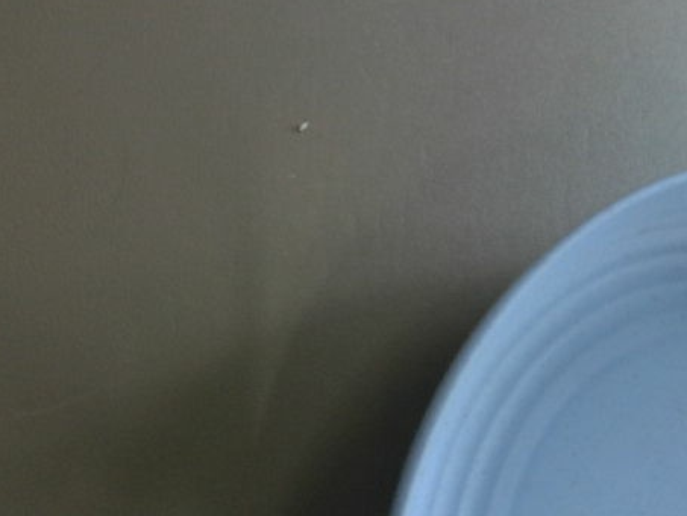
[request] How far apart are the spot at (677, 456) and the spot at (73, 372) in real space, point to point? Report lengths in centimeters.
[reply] 16.8
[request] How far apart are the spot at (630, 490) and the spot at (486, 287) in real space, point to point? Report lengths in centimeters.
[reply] 7.1
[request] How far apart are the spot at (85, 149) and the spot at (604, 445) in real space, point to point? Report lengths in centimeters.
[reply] 15.8
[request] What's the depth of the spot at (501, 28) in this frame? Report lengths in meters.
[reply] 0.207
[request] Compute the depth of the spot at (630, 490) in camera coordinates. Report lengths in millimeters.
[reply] 199
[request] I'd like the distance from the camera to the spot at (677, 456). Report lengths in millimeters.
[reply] 205
